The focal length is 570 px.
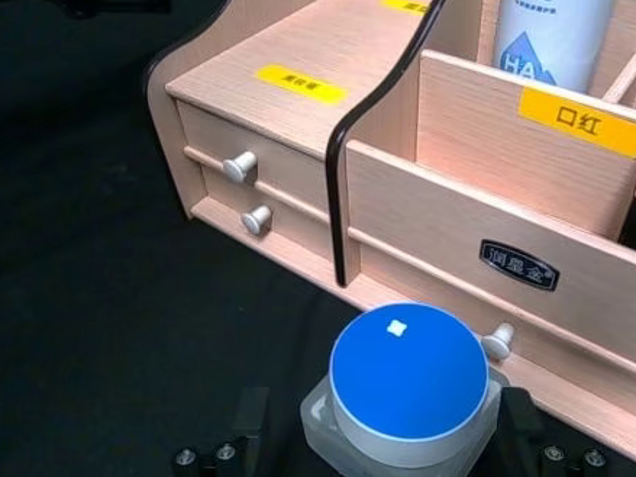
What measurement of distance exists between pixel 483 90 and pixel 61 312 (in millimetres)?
229

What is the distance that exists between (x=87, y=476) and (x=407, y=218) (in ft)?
0.537

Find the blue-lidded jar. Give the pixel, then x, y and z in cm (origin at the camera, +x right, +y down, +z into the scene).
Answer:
[410,383], at (3.1, 4.7, 18.7)

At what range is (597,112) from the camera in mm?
206

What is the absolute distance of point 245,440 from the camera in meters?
0.145

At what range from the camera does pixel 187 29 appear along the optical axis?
1.703ft

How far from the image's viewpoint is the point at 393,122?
249 millimetres

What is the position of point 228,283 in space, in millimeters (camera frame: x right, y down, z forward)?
(-46, 23, 299)

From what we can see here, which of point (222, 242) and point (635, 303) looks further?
point (222, 242)

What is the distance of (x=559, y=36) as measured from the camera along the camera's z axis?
21.3cm

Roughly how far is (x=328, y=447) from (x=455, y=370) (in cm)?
5.5

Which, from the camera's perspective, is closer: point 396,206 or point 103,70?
point 396,206

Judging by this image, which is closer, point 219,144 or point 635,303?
point 635,303

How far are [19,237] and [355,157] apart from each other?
0.719 feet

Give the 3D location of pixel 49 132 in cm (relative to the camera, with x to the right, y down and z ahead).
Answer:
(-18.8, -7.5, 41.3)

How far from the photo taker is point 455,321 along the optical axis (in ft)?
0.660

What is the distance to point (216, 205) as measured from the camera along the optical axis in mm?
331

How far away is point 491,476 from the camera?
21.8 centimetres
